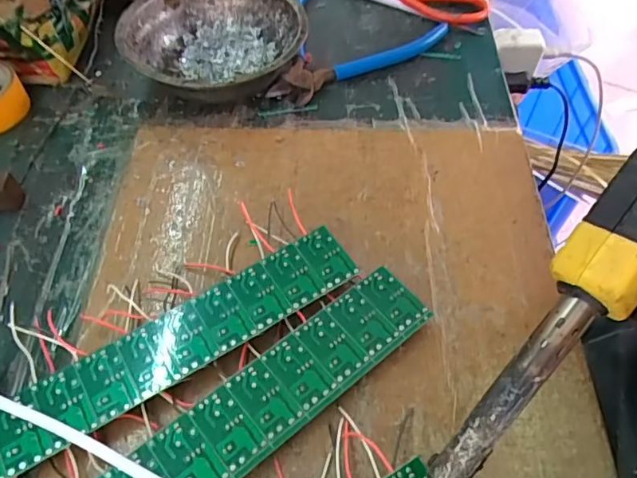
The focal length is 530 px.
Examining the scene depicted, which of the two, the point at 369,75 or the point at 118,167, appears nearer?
the point at 118,167

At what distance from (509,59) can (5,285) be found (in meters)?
0.463

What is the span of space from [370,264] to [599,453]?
0.471 feet

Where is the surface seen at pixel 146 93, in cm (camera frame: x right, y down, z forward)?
(-12.4, -10.4, 38.4)

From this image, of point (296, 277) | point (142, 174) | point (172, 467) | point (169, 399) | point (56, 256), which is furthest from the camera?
point (142, 174)

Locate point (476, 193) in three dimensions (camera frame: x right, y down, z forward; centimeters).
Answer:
(9.8, -2.8, 32.8)

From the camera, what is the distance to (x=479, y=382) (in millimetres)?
255

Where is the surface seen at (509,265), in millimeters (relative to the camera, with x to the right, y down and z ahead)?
(109, 16, 297)

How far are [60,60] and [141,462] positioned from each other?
29.1 cm

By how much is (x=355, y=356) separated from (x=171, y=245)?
12.8 cm

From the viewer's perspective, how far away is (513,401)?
18.3 cm

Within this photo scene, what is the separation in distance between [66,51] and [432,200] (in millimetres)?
280

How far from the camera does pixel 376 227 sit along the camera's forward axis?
0.314 m

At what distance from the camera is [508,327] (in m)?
0.274

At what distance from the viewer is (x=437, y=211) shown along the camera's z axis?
32.0cm

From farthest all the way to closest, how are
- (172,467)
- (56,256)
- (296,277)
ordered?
1. (56,256)
2. (296,277)
3. (172,467)

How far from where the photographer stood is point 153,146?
352 mm

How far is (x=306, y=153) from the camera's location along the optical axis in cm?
34.8

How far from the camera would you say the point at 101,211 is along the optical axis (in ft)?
1.056

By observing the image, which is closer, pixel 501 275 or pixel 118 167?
pixel 501 275

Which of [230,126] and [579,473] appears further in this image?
[230,126]

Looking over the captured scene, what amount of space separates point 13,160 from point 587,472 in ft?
1.235

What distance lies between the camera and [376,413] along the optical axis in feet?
0.812
